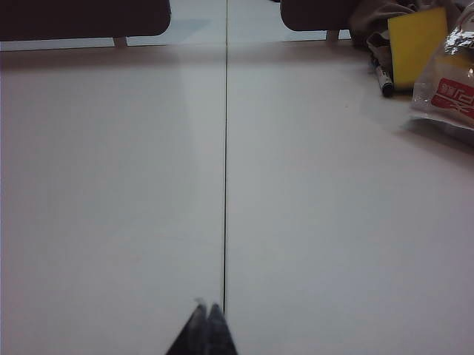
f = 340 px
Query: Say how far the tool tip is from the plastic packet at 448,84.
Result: 36 cm
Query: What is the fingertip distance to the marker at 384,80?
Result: 45 cm
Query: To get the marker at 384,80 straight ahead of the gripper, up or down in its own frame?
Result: down
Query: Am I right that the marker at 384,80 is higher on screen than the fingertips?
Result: yes
